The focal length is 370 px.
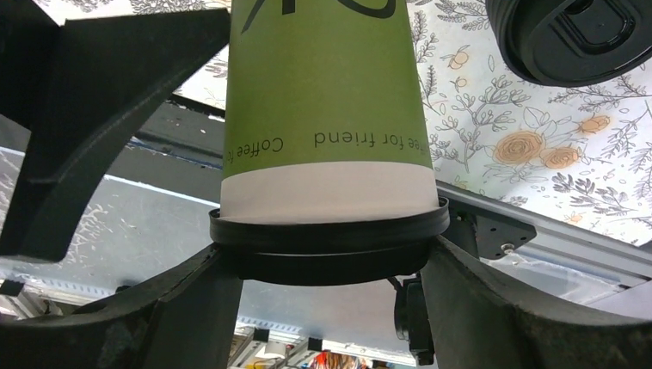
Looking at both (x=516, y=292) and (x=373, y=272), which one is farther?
(x=373, y=272)

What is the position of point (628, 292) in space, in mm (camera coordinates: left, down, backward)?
(-413, 148, -491)

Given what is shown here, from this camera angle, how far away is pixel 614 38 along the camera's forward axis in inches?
7.20

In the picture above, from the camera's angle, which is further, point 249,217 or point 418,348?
point 418,348

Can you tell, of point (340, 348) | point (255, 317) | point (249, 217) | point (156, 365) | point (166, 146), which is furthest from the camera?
point (340, 348)

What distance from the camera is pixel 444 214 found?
4.62 inches

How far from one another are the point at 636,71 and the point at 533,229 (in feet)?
0.614

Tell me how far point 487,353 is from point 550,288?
524 millimetres

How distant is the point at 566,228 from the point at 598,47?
267 mm

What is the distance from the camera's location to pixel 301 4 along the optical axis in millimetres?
113

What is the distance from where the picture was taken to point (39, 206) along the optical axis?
133 mm

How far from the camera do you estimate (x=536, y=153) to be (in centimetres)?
31.4

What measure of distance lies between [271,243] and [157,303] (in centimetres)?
3.3

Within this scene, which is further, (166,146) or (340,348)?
(340,348)

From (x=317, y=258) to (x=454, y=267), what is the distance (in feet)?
0.121

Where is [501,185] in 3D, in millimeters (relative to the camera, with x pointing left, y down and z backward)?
(-167, 1, -349)

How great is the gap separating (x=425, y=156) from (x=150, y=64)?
11.1 centimetres

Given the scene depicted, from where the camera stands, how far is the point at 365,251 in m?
0.100

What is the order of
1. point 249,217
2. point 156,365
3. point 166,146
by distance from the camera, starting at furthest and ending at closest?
point 166,146
point 249,217
point 156,365

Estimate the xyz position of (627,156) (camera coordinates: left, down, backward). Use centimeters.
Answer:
(-25.7, -2.4, -30.8)

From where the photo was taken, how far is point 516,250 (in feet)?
1.412

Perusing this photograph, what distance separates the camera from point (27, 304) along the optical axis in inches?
25.54

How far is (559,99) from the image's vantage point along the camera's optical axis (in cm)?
27.1
